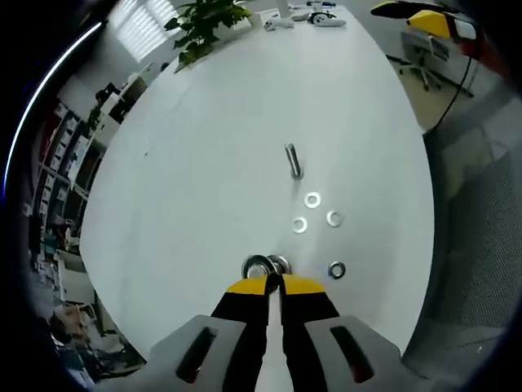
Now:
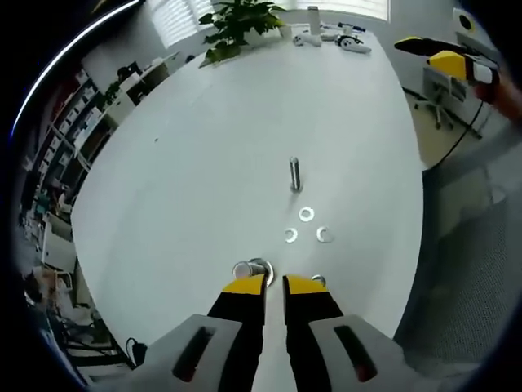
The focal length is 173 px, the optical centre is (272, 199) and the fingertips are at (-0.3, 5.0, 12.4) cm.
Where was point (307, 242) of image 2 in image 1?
[319, 229]
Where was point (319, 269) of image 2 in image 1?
[336, 256]
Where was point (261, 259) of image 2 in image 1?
[274, 255]
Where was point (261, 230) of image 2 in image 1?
[268, 225]
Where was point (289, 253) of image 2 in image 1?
[303, 243]
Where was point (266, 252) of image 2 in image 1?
[278, 245]
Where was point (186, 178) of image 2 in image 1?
[183, 184]
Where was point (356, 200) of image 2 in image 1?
[361, 177]
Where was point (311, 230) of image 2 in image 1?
[320, 216]
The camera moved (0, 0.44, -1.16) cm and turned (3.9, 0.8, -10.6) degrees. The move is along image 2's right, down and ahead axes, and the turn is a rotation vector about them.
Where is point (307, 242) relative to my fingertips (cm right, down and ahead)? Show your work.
Same point in image 1: (319, 229)
Lens distortion: small
With the camera's turn undone = (319, 229) rotated by (-3.9, -0.8, 10.6) degrees = (310, 249)
Parallax in y = 249 - 242 = 7 px, too small to triangulate
Estimated depth ≈ 20.1 cm
Right of the camera ≈ 4.2 cm
Down from the camera ≈ 5.2 cm
Offset = (right, down, depth) - fingertips = (4.2, 5.2, 20.1) - (-0.3, 5.0, 12.4) = (4.5, 0.2, 7.7) cm
Between the fingers? no
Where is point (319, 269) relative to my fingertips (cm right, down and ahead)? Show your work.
Same point in image 1: (336, 256)
Lens distortion: too large to triangulate
Estimated depth ≈ 18.4 cm
Right of the camera ≈ 5.4 cm
Down from the camera ≈ 8.1 cm
Offset = (right, down, depth) - fingertips = (5.4, 8.1, 18.4) - (-0.3, 5.0, 12.4) = (5.7, 3.1, 6.0) cm
Between the fingers? no
